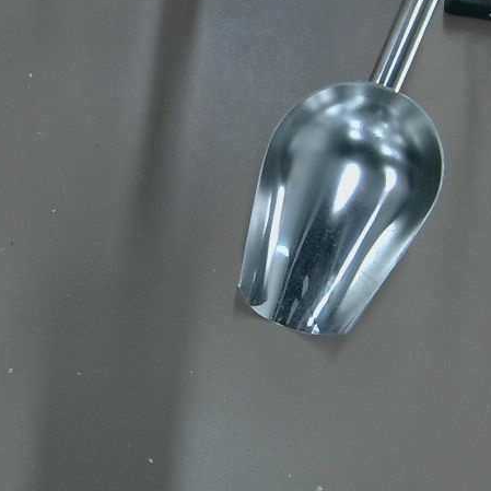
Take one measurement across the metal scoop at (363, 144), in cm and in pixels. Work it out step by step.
Real span ≈ 9.3 cm
Edge pixels: (283, 118), (443, 171)
Span in the image = √((443 - 283)² + (171 - 118)²) = 169 px
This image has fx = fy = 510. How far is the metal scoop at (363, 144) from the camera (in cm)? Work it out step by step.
Depth = focal length · real span / span in the image = 510 · 9.3 / 169 = 28.1 cm
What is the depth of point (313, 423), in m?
0.310
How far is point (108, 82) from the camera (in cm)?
33.3
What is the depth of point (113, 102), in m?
0.332
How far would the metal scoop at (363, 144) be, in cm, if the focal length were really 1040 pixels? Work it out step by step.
Depth = focal length · real span / span in the image = 1040 · 9.3 / 169 = 57.2 cm
